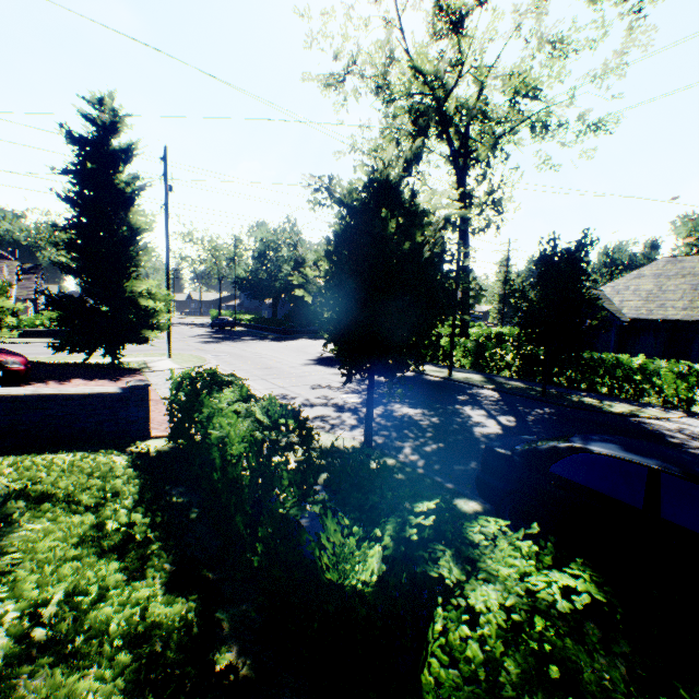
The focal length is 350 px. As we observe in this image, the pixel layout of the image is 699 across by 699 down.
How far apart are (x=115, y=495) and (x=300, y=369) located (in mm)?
13859

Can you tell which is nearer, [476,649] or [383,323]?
[476,649]

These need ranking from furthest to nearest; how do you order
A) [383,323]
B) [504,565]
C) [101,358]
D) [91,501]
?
[101,358] → [383,323] → [91,501] → [504,565]

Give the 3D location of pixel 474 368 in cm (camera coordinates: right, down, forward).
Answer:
(717, 110, 2003)

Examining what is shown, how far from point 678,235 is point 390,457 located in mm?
90619

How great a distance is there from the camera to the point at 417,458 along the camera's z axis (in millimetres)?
8000

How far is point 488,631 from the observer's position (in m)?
1.82

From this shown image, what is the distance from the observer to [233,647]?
10.3 feet

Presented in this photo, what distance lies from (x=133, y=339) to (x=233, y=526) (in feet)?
48.6

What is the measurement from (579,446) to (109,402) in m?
8.76

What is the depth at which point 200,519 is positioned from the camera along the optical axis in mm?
5035

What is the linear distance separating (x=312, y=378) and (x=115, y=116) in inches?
581

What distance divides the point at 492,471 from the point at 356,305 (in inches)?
141

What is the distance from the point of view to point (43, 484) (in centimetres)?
495

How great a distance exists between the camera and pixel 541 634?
88.4 inches

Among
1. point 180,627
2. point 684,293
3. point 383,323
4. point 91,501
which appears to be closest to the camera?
point 180,627

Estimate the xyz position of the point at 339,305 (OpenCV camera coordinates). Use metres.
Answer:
(-0.20, -0.86, 6.83)

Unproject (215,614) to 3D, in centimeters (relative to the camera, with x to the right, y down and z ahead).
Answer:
(-132, 261, 344)

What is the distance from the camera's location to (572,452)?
15.1 feet

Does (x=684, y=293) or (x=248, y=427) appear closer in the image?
(x=248, y=427)

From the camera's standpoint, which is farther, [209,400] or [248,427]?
[209,400]

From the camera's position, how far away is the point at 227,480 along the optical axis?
447 centimetres

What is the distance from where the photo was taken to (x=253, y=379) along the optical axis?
51.5ft
